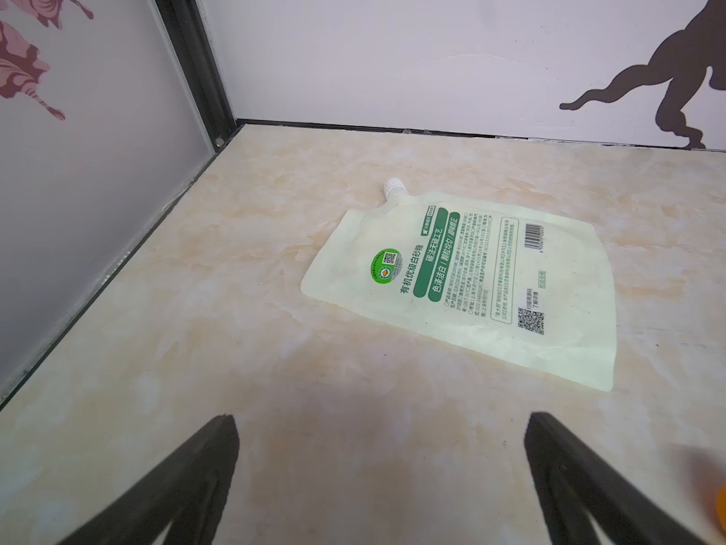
How much approach distance remains between the fingertips and the white pouch @ <492, 277> (mm)? No need to be exact.

129

How far should the hand move laterally to line up with the white pouch @ <492, 277> (mm)? No need to be exact.

right by 86

